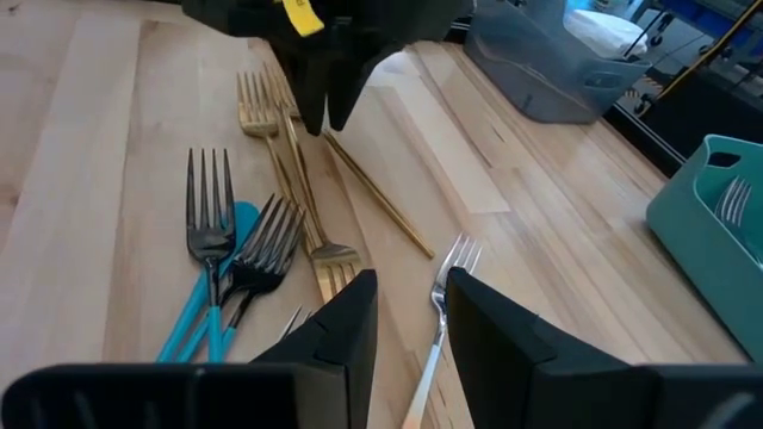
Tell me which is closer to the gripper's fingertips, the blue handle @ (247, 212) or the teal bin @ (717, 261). the blue handle
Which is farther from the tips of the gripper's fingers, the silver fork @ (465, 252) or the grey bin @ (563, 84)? the grey bin
